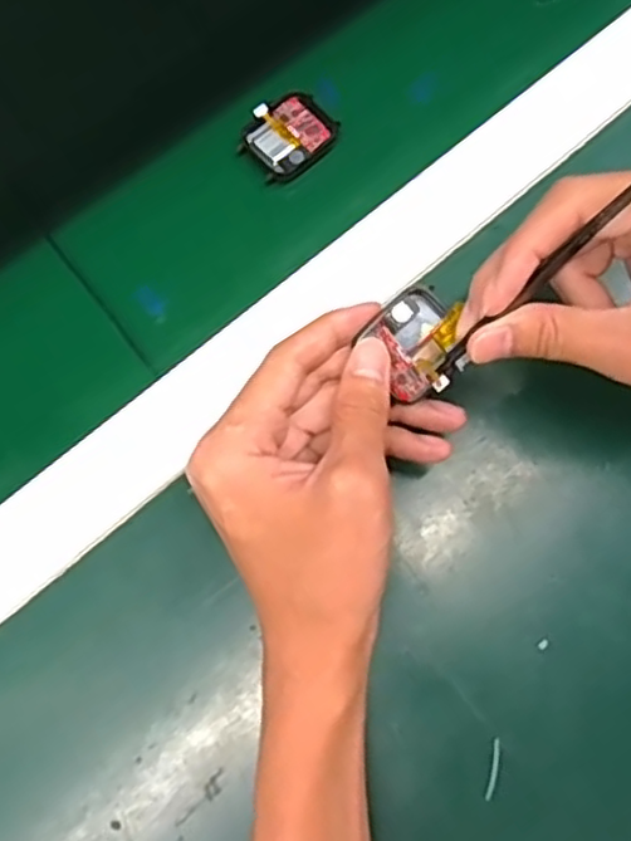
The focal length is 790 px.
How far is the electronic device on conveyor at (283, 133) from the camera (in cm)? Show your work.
Edge pixels: (258, 165), (319, 105)
True size ≈ 4.4 cm
Size in pixels = √((319 - 258)² + (165 - 105)²) = 86 px
Distance from the camera = focal length · true size / size in pixels = 790 · 4.4 / 86 = 40.4 cm
